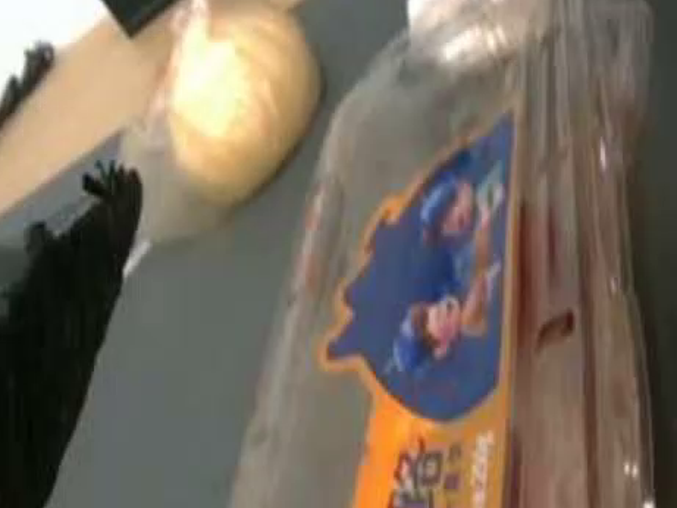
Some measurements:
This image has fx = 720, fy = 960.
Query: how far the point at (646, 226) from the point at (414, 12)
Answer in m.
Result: 0.111 metres
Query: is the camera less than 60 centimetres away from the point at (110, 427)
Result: Yep.
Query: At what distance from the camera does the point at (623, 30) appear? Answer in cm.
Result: Around 20.9 centimetres.
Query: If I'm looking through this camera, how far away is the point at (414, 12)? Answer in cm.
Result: I'd say 25.8 centimetres.
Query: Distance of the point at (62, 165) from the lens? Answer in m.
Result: 0.596 metres, roughly.
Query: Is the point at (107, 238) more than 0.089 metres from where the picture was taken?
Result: Yep.
